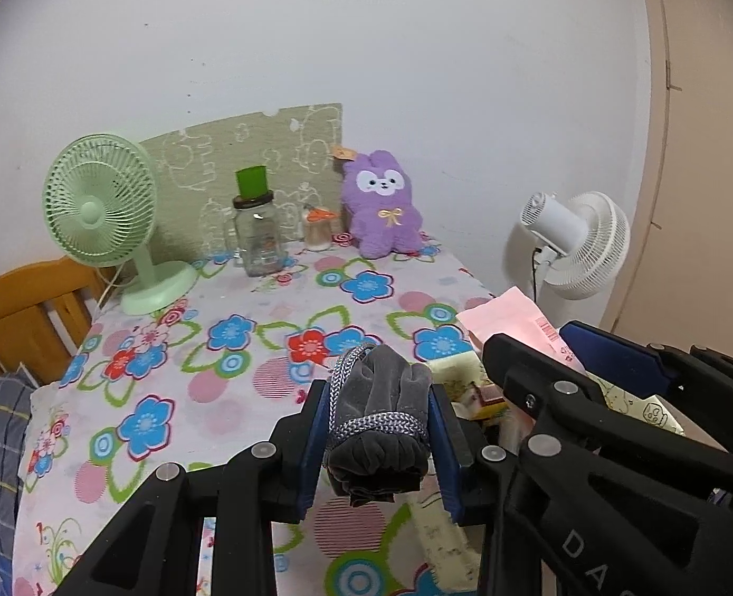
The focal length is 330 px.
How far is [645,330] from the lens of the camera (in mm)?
877

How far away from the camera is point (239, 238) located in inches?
20.29

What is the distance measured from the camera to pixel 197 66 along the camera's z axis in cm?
43.8

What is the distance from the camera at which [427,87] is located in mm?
576

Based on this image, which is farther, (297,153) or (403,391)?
(297,153)

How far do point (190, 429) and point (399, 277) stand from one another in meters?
0.379

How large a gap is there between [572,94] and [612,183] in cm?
36.6

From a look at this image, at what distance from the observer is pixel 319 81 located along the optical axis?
0.524 m

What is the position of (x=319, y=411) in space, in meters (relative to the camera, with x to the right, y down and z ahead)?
(-0.015, 0.036, 0.098)

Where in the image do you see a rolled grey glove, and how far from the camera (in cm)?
(379, 428), 9.8 cm

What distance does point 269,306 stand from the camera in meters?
0.475

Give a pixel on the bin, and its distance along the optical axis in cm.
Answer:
(459,372), 23.2 cm

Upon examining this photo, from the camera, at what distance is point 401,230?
0.574m

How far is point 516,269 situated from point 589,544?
38.25 inches

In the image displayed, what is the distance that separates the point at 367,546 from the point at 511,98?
867 millimetres

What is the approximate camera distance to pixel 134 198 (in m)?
0.361

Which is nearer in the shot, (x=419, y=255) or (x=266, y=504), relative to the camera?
(x=266, y=504)

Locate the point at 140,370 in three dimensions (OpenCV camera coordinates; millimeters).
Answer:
(-315, 98, 363)
